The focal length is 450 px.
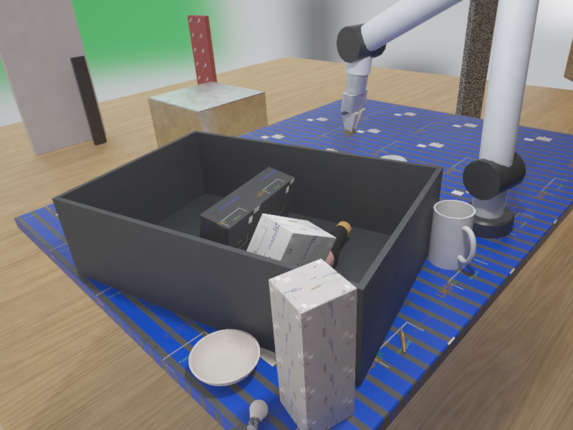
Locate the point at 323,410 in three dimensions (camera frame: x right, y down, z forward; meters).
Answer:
(0.045, 0.237, 0.546)

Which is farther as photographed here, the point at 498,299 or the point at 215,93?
the point at 215,93

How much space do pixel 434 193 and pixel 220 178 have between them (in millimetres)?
539

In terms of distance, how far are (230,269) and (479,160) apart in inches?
21.32

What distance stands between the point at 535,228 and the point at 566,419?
0.747m

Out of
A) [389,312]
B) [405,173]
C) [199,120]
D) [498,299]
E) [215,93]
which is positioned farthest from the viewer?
[215,93]

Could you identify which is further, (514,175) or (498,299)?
(498,299)

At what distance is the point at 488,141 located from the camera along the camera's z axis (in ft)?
2.828

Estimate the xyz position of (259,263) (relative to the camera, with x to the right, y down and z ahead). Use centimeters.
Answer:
(-3.7, 6.6, 61.2)

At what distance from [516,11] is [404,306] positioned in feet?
1.723

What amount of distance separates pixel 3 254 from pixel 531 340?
8.034 ft

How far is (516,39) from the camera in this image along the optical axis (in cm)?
76.4

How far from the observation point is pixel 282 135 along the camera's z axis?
1.553m

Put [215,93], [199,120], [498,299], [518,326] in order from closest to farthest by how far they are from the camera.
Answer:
[518,326] → [498,299] → [199,120] → [215,93]

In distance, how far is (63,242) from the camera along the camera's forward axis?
3.314 feet

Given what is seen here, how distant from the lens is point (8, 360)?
65.24 inches

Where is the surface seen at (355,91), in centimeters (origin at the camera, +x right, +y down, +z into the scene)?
(17.4, -31.1, 113.1)

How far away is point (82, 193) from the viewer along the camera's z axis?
860 mm

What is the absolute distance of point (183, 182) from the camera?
1.099m

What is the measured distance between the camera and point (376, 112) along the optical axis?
1.720 m

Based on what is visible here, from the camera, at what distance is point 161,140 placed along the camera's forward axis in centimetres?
279.8

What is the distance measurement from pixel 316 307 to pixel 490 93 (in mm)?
595

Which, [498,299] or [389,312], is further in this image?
[498,299]
